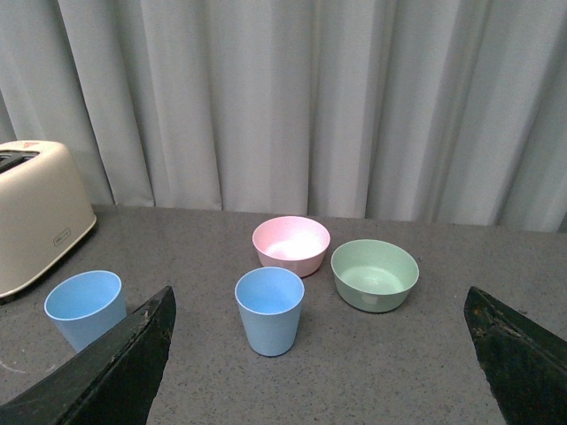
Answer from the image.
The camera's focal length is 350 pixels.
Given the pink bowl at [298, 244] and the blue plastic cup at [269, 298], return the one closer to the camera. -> The blue plastic cup
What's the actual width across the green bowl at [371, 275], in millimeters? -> About 115 millimeters
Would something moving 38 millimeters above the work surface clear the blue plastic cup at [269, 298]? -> No
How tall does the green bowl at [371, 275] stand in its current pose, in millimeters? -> About 46 millimeters
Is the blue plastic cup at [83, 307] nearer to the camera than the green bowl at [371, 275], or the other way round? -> The blue plastic cup
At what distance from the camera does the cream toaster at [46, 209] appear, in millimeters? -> About 524 millimeters
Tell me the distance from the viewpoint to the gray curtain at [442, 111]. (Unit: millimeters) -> About 586 millimeters
